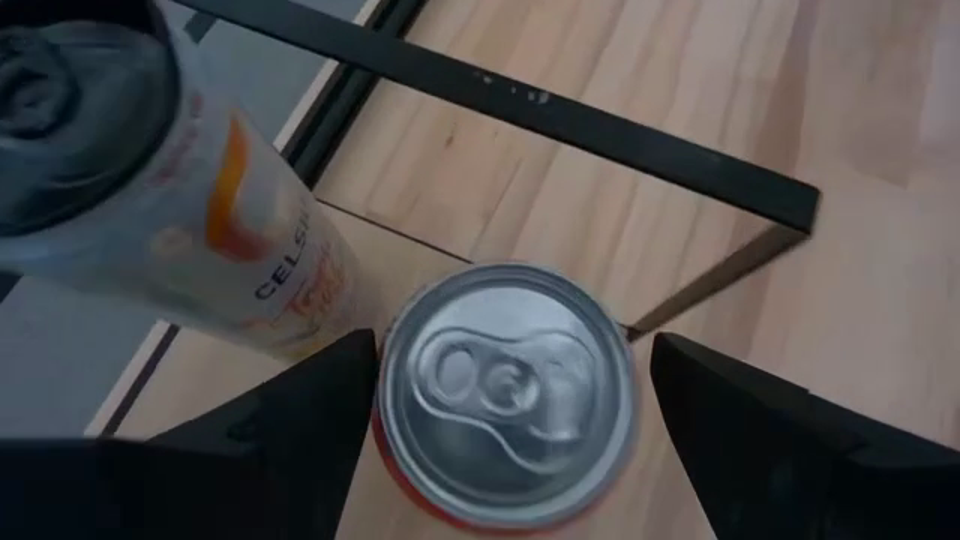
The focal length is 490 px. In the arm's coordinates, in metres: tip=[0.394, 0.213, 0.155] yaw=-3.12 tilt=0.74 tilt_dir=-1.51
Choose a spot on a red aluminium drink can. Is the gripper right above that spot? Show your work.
Red aluminium drink can: pixel (504, 419)
Spot straight below the gripper: (528, 359)
Error right in the image ≈ -0.005 m
Error up in the image ≈ -0.013 m
Image right, in the arm's axes = (cos(yaw), sin(yaw)) = (cos(-3.12), sin(-3.12)) = (-1.000, -0.022)
Image up, in the arm's axes = (-sin(yaw), cos(yaw)) = (0.022, -1.000)
Move = error right · image right + error up · image up = -0.005 · (-1.000, -0.022) + (-0.013) · (0.022, -1.000) = (0.005, 0.013) m
Target = tip + move = (0.394, 0.213) + (0.005, 0.013) = (0.399, 0.226) m
Length of the move = √(0.005² + 0.013²) = 0.014 m
Lined up (within 0.02 m)? 0.014 < 0.02, so yes
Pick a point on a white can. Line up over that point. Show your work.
White can: pixel (201, 239)
Spot straight below the gripper: (528, 359)
Error right in the image ≈ -0.068 m
Error up in the image ≈ 0.020 m
Image right, in the arm's axes = (cos(yaw), sin(yaw)) = (cos(-3.12), sin(-3.12)) = (-1.000, -0.022)
Image up, in the arm's axes = (-sin(yaw), cos(yaw)) = (0.022, -1.000)
Move = error right · image right + error up · image up = -0.068 · (-1.000, -0.022) + 0.020 · (0.022, -1.000) = (0.068, -0.019) m
Target = tip + move = (0.394, 0.213) + (0.068, -0.019) = (0.462, 0.194) m
Length of the move = √(0.068² + (-0.019)²) = 0.071 m
Already lined up (within 0.02 m)? 0.071 ≥ 0.02, so no
